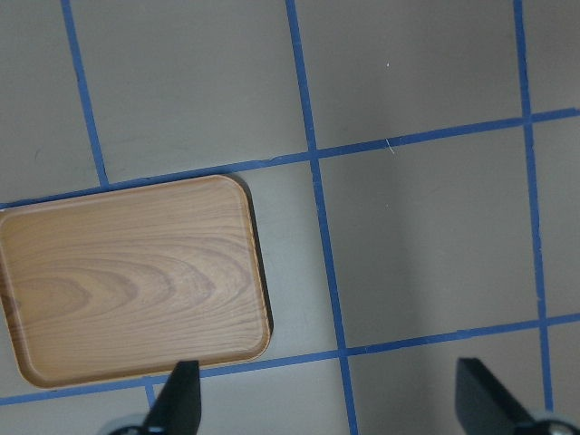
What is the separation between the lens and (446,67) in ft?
1.508

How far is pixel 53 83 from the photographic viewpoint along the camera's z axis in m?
0.467

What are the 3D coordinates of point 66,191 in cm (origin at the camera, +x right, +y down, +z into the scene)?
(-26.2, -2.9, 48.3)

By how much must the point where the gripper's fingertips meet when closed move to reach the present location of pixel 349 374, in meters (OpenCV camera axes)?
(0.056, 0.134, 0.350)

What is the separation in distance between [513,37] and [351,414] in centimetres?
47.5

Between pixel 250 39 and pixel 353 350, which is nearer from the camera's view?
pixel 250 39

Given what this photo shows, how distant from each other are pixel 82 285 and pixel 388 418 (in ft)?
1.329

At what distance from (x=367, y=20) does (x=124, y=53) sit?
0.269 metres

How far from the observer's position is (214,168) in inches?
18.79

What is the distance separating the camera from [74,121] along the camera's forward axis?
47.2 centimetres

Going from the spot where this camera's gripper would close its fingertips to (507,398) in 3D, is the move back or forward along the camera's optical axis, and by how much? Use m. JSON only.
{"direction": "back", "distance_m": 0.042}

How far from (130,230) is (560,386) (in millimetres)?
550

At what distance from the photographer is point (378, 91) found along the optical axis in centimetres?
46.4

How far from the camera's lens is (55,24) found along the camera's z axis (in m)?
0.457

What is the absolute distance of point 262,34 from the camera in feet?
1.500

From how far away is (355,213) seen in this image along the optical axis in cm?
48.3

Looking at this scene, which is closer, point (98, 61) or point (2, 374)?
point (98, 61)

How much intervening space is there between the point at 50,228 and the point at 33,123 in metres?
0.121

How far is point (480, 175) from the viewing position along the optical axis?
1.559ft

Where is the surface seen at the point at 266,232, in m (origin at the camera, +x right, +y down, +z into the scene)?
(-0.031, 0.018, 0.487)

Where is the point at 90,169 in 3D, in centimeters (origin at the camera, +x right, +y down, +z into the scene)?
(-23.3, -5.4, 47.9)

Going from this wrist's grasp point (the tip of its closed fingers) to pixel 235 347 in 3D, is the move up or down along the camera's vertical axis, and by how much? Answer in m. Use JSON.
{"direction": "down", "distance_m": 0.099}

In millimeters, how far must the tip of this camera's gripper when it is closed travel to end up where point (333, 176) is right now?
335

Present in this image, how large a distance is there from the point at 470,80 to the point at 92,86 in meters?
0.419
